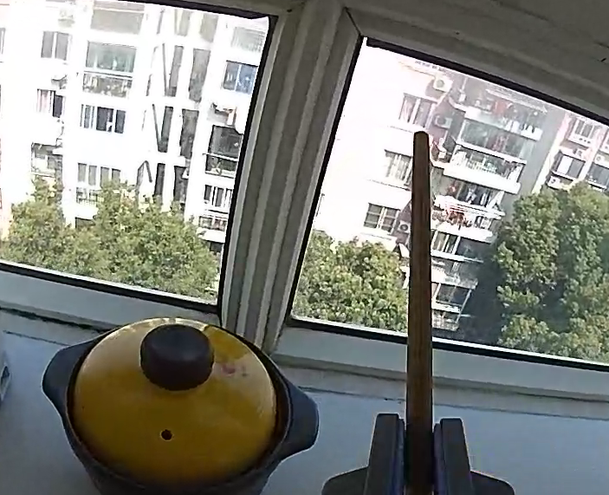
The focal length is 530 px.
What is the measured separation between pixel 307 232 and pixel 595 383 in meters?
0.385

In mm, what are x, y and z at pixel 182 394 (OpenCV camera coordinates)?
(-80, 91, 326)

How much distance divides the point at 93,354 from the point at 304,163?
21.4cm

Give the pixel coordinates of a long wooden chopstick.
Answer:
(418, 357)

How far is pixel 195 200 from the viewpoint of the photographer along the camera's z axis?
47.8cm

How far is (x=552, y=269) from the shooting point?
1.661 ft

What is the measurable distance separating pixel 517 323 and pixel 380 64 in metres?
0.316

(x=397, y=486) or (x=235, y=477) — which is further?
(x=235, y=477)

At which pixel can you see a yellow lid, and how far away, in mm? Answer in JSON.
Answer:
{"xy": [178, 418], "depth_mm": 315}

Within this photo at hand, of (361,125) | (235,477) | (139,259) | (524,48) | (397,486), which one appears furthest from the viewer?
(139,259)

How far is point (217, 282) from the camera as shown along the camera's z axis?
520 millimetres

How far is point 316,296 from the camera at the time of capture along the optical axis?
52.7 centimetres

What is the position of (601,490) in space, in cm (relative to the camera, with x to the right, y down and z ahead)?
(28.5, 23.9, 42.5)

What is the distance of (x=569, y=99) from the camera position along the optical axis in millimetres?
389

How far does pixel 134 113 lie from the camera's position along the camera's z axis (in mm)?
438

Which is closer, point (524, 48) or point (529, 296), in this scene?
point (524, 48)

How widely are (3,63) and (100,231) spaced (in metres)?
0.191

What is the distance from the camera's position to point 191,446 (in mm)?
307

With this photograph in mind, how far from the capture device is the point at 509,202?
1.540ft
